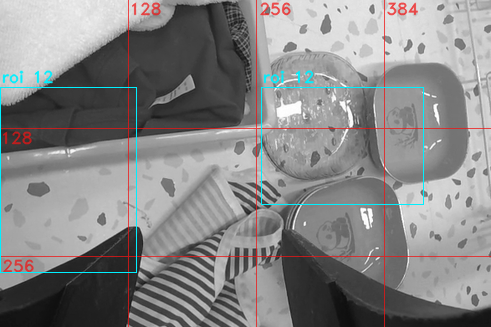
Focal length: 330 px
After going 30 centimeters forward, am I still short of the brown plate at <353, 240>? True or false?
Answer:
false
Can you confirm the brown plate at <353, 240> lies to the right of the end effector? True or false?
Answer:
true
